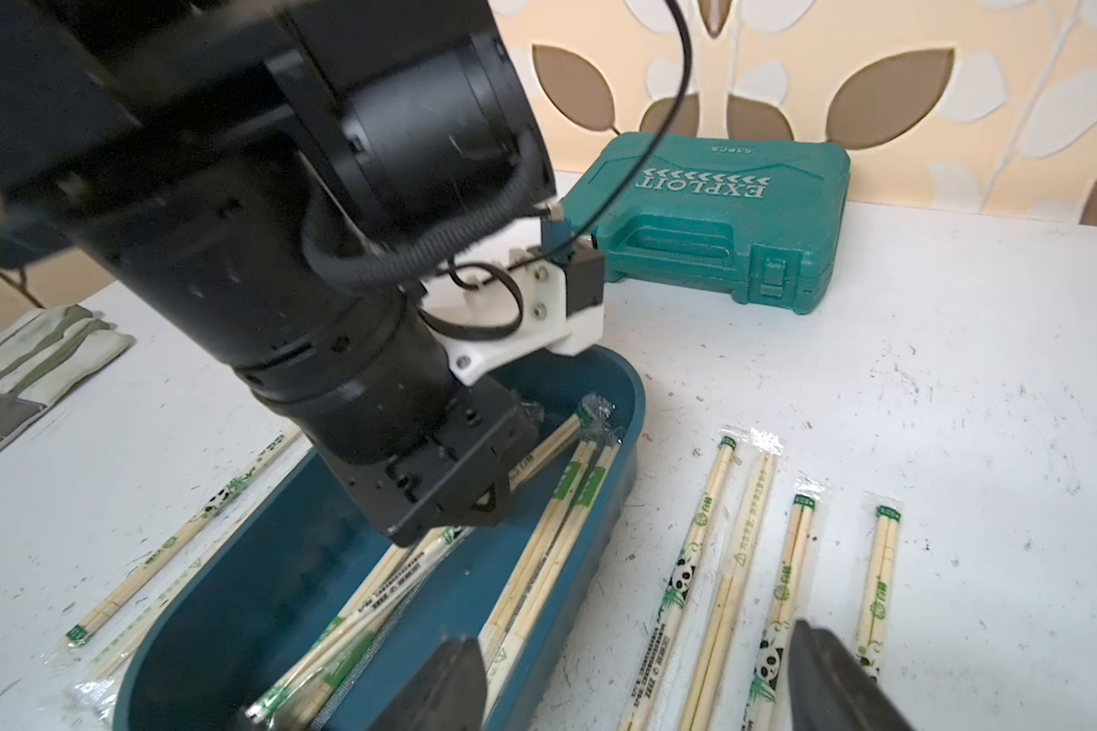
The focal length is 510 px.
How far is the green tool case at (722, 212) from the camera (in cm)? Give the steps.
Actual size ≈ 18.8 cm
Edges: (621, 195), (839, 232)
Apparent size = √((839 − 621)² + (232 − 195)²) = 221 px
Distance from the camera = focal length × actual size / apparent size = 510 × 18.8 / 221 = 43.4 cm
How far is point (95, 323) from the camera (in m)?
0.501
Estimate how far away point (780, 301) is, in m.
0.411
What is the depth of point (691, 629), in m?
0.259
